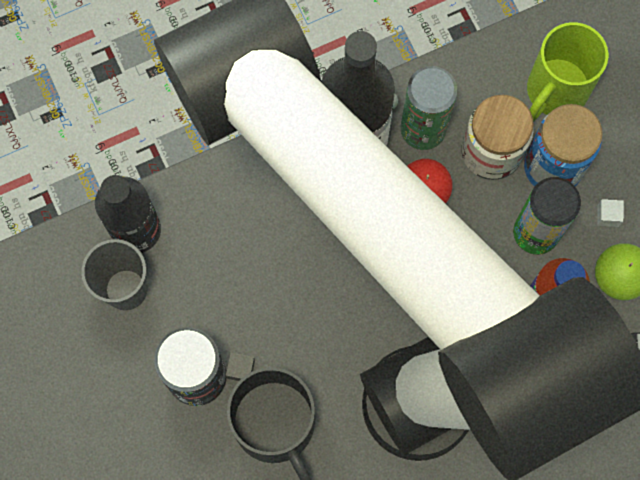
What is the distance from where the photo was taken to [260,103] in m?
1.00

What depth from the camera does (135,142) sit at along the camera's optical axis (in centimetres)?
255.1

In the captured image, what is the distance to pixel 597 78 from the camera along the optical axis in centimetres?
146.8

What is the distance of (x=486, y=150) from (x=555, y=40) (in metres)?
0.16

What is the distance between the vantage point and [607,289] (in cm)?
147.7

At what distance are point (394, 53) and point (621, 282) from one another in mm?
1215

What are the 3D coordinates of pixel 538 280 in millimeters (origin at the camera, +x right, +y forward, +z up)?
(229, 1420, -42)

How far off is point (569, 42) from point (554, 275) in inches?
11.63

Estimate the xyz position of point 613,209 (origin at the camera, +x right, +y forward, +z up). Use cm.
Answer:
(32.7, 151.3, 3.4)

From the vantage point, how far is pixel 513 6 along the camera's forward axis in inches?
103.08

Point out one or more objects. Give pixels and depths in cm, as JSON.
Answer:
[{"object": "bottle", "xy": [128, 212], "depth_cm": 140.0}, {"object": "can", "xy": [190, 366], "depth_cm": 137.1}]

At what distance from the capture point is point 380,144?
0.96m

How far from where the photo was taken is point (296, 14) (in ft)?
8.58

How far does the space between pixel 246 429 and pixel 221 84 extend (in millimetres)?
554

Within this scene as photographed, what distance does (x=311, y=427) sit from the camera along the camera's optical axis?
138.5 cm

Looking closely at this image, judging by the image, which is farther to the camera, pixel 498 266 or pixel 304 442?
pixel 304 442

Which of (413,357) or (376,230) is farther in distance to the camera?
(413,357)
